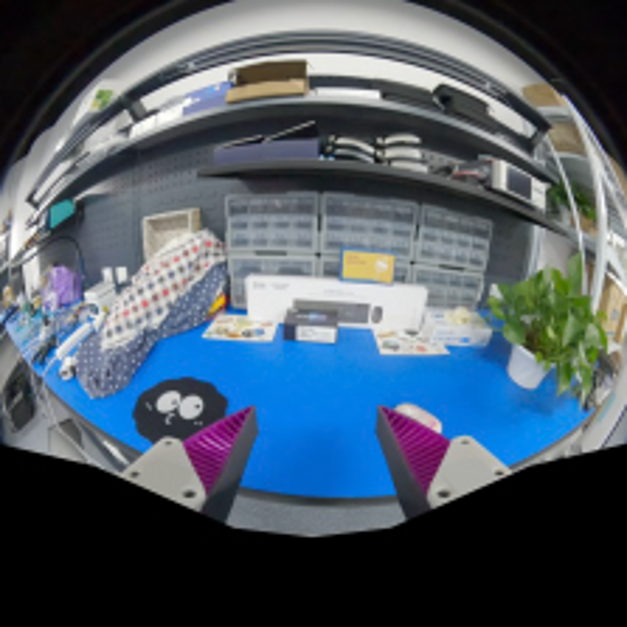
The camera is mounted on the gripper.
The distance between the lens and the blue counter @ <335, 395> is 19.1 inches.
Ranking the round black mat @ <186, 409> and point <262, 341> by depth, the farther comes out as point <262, 341>.
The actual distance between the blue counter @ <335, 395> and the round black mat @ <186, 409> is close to 12.0 inches.
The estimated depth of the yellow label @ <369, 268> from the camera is 26.0 inches.
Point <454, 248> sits 26.6 inches from the camera.
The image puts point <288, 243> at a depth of 28.4 inches.
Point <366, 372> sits 21.8 inches from the camera.
